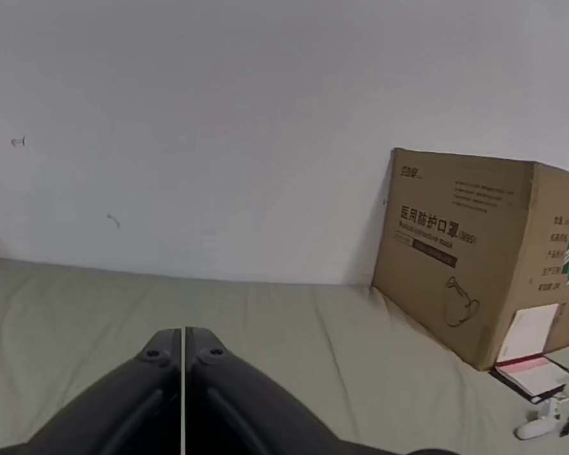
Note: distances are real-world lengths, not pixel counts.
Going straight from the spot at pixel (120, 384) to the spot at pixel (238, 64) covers 111 centimeters.
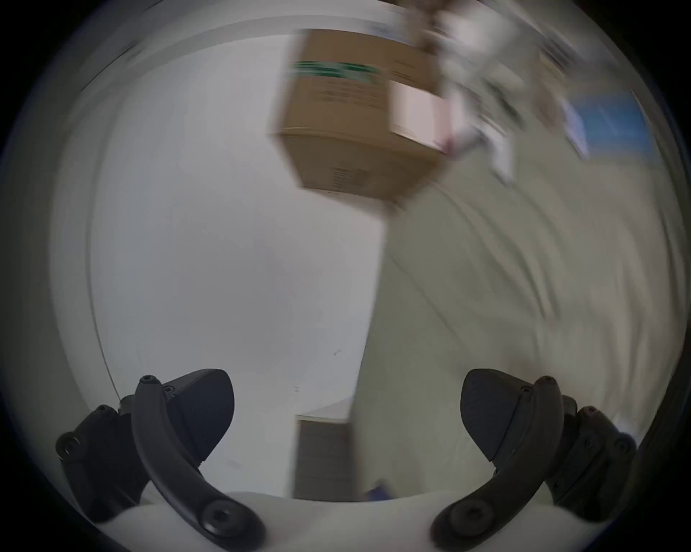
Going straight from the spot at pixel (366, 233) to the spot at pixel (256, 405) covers 142 centimeters.
